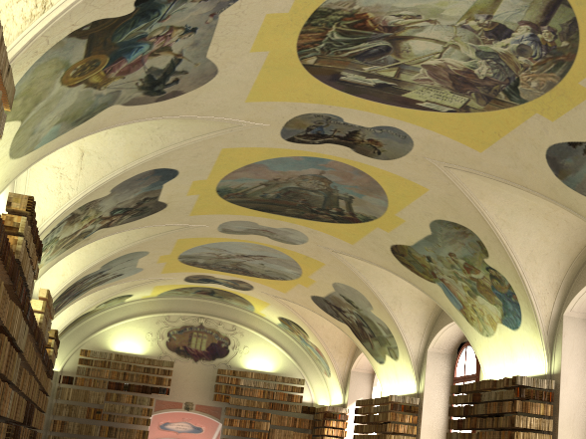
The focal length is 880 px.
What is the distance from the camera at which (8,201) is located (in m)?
12.6

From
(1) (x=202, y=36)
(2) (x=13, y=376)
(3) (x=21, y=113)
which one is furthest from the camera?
(2) (x=13, y=376)

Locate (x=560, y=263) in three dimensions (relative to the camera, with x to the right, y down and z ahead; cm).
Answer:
(558, 91, 1807)

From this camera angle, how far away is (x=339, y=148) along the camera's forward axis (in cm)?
1697

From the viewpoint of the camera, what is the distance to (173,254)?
26.5 metres

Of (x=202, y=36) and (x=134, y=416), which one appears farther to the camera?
(x=134, y=416)

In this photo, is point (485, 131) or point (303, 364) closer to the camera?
point (485, 131)

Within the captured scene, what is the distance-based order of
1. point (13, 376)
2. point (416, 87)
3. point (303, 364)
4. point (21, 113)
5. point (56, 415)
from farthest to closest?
1. point (303, 364)
2. point (56, 415)
3. point (13, 376)
4. point (416, 87)
5. point (21, 113)

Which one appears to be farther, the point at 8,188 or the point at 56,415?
the point at 56,415

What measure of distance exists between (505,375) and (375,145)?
285 inches

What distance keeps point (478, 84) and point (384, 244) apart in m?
8.81

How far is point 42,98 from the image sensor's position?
35.3ft

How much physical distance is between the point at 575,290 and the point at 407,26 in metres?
8.56

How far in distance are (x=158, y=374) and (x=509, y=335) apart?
16.9m

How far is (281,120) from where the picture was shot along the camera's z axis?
1567cm

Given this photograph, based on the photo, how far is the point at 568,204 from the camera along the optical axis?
50.0 ft

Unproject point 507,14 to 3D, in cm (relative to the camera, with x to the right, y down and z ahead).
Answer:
(279, -266, 1136)

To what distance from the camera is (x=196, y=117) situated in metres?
14.9

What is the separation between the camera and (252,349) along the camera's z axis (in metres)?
34.8

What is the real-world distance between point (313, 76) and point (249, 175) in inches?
216

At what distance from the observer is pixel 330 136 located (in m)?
16.4

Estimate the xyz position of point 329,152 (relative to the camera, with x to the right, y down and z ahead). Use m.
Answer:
(0.72, -1.30, 17.25)

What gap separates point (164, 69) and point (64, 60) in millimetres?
2238
